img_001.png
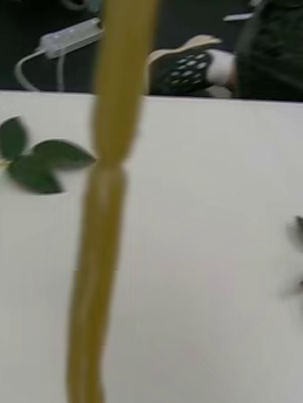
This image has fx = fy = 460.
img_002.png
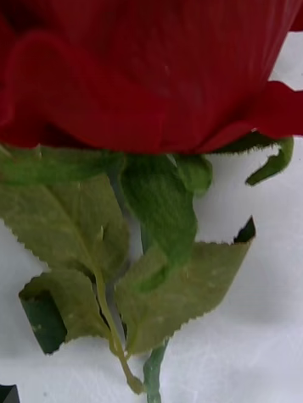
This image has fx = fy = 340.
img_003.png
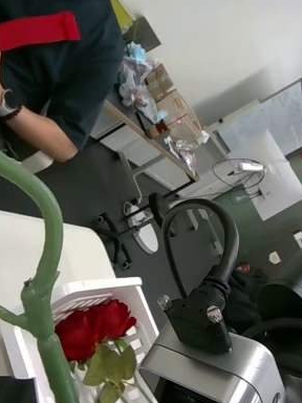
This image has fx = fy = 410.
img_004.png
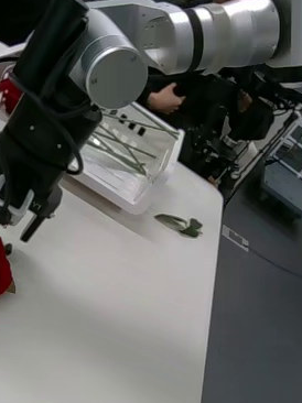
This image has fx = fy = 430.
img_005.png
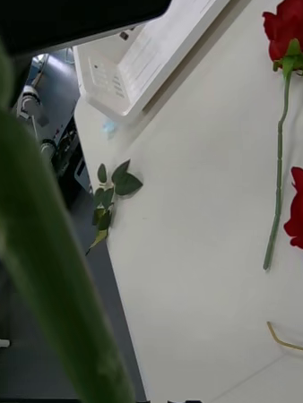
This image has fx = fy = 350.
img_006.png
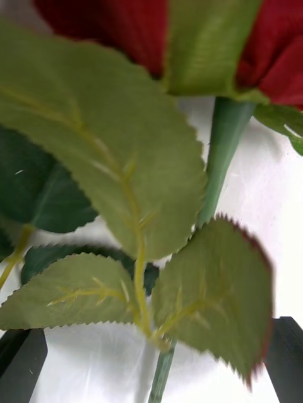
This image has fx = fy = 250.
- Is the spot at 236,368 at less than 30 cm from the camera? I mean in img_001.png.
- No.
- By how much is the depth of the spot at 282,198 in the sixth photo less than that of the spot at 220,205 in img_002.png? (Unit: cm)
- 2.5 cm.
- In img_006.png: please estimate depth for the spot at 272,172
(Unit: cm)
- 8.5 cm.
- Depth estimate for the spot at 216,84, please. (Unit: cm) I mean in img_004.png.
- 113.0 cm.
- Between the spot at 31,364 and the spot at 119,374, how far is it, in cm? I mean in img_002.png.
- 3.3 cm.
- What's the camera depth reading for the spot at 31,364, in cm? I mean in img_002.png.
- 11.8 cm.
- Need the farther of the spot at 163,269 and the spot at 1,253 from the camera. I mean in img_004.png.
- The spot at 163,269.
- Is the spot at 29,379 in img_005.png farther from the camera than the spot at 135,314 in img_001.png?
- Yes.
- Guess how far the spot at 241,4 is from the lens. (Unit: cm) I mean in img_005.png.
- 59.4 cm.
